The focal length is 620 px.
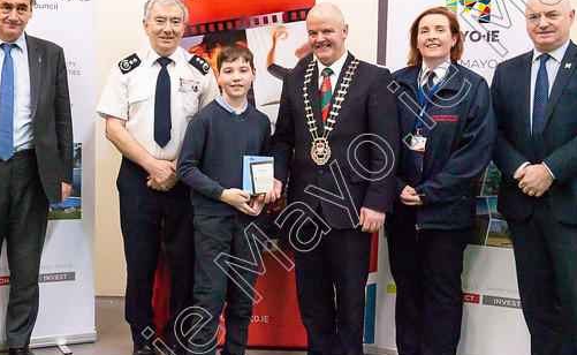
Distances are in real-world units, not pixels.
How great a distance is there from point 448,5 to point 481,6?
154 mm

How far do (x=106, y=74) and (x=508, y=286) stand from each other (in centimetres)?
286

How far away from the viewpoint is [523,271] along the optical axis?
280 cm

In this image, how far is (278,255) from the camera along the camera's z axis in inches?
136

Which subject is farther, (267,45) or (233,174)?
(267,45)

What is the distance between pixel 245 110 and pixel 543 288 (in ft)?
4.86

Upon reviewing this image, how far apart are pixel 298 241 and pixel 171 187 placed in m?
0.66

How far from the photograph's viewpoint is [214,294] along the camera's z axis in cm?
261

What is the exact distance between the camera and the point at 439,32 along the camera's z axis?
2.74 meters

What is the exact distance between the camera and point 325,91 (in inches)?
107

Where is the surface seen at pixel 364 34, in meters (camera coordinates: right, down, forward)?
(0.51, -0.97, 4.29)

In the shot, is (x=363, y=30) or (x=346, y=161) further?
(x=363, y=30)

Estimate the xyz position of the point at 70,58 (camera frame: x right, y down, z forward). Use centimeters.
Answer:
(-116, -64, 320)

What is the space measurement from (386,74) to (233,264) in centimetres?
105

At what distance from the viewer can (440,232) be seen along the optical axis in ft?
9.04

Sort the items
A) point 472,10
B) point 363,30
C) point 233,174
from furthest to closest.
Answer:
point 363,30 > point 472,10 > point 233,174

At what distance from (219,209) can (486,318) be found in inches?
58.6

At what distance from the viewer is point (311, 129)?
2.71 m

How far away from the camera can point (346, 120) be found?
8.74 feet

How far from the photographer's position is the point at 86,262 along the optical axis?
332 centimetres

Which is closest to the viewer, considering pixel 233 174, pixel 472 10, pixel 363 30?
pixel 233 174

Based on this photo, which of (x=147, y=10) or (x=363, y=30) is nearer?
(x=147, y=10)

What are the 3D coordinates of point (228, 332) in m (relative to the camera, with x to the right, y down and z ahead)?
(-0.27, 0.69, 2.75)
